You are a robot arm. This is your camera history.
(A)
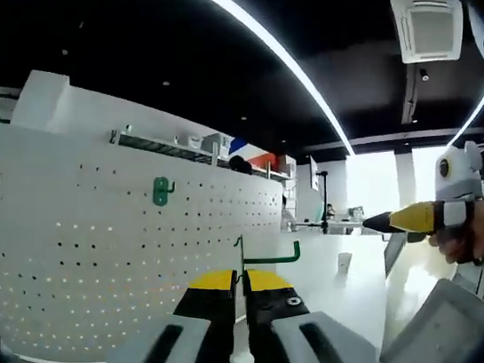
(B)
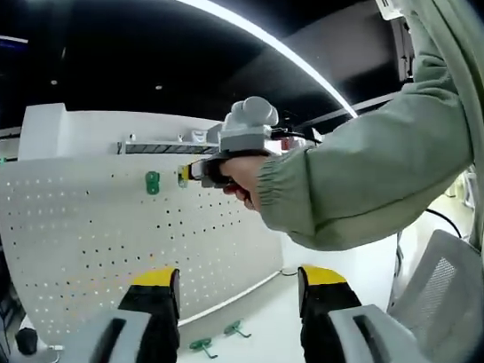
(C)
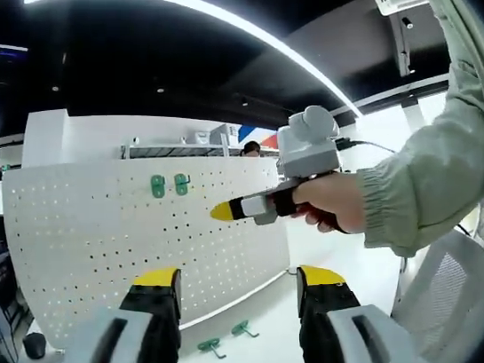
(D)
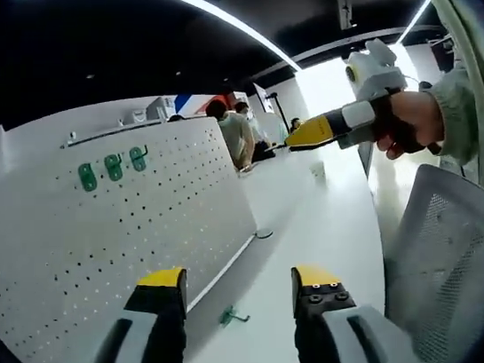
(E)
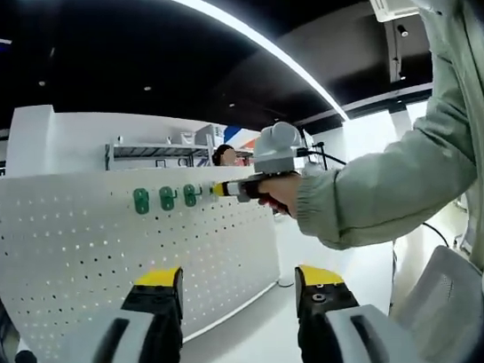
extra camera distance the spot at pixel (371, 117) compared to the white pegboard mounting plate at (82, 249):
4.3 m
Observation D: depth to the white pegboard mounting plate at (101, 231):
0.2 m
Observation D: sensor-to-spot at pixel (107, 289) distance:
0.2 m
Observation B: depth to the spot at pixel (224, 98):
3.2 m
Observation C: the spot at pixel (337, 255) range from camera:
0.6 m
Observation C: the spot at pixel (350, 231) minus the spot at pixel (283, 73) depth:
-2.7 m
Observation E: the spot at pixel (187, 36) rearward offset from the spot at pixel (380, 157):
1.5 m
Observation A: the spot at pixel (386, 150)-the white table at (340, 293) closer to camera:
the white table at (340, 293)
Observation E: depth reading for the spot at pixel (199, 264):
0.4 m
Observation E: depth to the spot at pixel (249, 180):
0.3 m
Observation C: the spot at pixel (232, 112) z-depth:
3.5 m
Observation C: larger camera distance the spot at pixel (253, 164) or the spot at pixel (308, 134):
the spot at pixel (253, 164)
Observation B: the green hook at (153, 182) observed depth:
0.3 m
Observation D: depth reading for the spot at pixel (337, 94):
4.6 m
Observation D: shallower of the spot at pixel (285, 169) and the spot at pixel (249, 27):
the spot at pixel (285, 169)
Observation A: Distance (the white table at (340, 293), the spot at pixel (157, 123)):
3.1 m
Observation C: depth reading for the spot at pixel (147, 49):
1.7 m
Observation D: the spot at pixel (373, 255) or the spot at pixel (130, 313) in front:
the spot at pixel (130, 313)
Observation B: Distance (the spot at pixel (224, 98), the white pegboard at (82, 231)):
3.4 m
